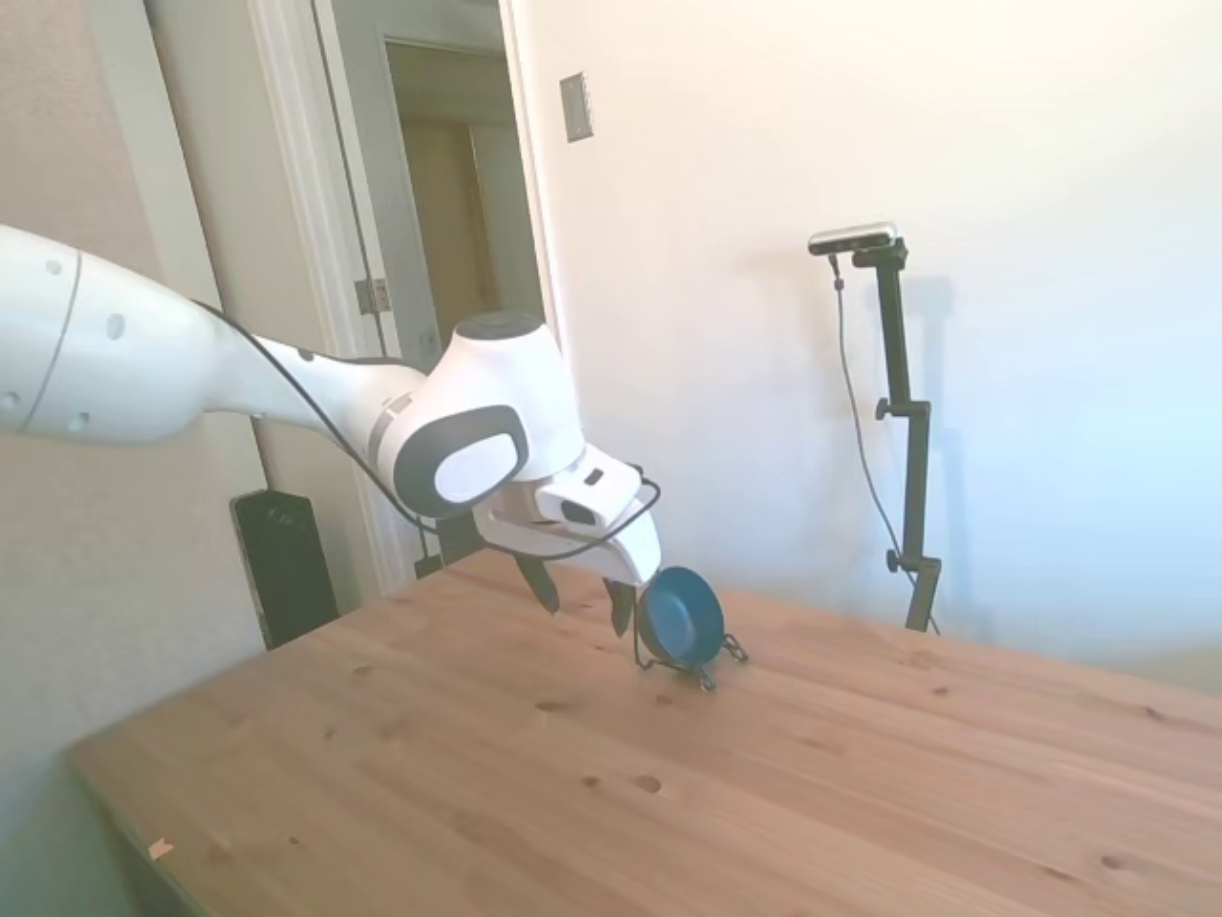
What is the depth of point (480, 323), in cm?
59.8
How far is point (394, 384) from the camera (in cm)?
61.6
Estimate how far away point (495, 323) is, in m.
0.597
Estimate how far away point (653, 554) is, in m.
0.683
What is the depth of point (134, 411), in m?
0.427
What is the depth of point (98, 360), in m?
0.405
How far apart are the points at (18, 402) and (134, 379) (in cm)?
5.3
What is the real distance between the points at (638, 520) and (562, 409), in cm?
12.1
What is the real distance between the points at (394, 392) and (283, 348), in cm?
9.0
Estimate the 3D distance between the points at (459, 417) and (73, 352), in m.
0.241
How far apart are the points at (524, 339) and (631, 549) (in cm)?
20.3
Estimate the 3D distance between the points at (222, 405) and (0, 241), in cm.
18.6
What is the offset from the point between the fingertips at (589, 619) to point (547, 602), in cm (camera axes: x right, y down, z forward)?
-4.5, -1.8, 0.3
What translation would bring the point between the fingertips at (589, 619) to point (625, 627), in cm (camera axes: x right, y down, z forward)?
3.8, 0.1, -3.1
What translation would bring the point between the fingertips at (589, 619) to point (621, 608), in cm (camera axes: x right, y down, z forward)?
3.4, -2.3, -5.7
